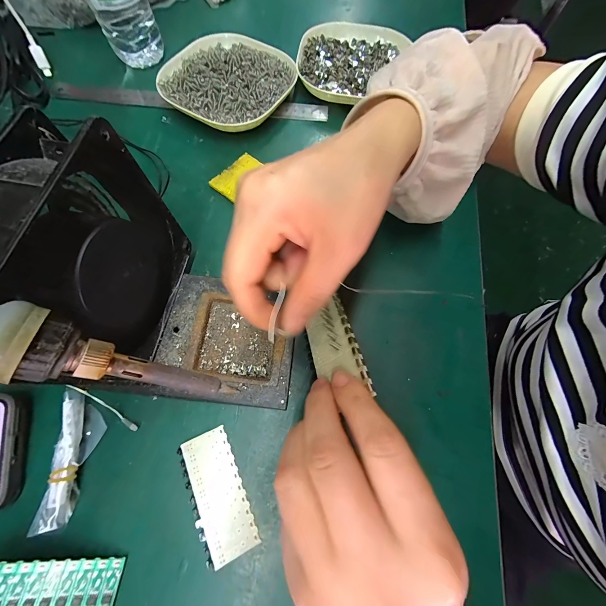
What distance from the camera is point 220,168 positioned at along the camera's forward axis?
0.282 metres

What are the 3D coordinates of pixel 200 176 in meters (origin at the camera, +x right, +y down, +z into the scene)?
(-0.110, -0.136, 0.279)

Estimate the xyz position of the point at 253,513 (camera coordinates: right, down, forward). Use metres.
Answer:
(-0.035, 0.148, 0.182)

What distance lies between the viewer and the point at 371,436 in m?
0.111

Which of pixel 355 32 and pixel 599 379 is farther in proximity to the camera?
pixel 355 32

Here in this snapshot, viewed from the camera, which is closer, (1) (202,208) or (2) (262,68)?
(1) (202,208)

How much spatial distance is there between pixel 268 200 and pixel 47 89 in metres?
0.402

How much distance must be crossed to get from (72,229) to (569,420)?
38.5 cm

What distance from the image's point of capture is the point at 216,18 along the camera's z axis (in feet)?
1.246

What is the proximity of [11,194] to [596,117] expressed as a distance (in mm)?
335

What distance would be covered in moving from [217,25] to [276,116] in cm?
22.5

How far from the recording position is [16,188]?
4.26 inches

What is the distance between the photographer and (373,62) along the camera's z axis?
12.74 inches

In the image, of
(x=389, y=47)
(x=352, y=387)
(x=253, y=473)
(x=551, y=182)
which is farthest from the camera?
(x=389, y=47)

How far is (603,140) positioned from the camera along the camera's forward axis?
17.5 centimetres

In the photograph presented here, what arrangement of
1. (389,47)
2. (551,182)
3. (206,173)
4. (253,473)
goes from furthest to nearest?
(389,47) > (206,173) > (551,182) > (253,473)

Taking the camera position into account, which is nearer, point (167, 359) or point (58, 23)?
point (167, 359)

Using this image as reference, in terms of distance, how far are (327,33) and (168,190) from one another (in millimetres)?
294

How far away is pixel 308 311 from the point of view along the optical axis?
142mm

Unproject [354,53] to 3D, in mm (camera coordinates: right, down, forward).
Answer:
(66, -315, 327)

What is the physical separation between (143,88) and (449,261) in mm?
409

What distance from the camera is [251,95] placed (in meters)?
0.293

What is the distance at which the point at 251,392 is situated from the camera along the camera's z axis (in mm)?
197
